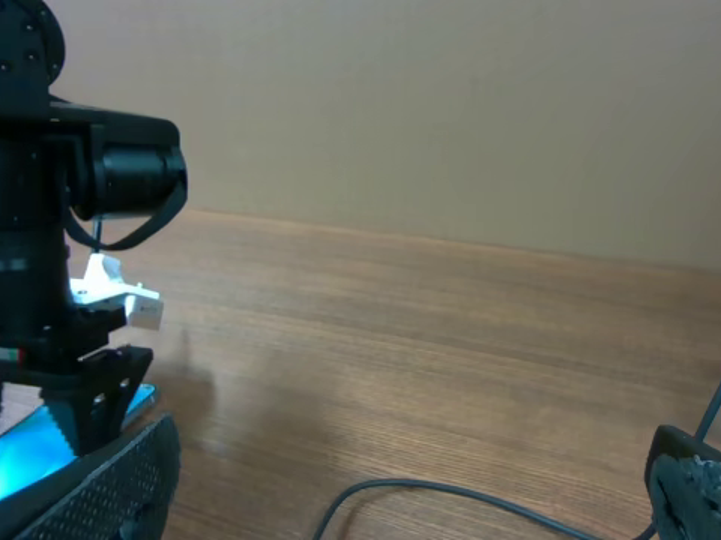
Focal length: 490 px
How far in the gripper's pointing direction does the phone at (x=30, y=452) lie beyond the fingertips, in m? 0.134 m
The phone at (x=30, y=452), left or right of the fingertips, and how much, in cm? 22.1 cm left
